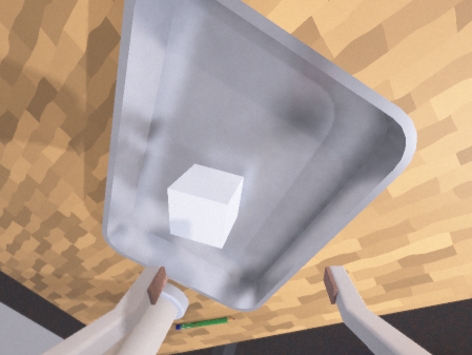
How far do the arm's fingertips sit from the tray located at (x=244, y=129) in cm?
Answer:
13.5 cm
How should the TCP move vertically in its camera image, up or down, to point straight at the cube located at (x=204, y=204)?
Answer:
Up
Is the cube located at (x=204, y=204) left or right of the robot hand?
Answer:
Left
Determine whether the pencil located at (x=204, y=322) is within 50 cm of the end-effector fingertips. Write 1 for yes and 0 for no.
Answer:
1
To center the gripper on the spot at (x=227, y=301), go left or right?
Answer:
Left
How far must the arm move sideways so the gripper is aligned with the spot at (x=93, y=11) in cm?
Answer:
13.0 cm to the left
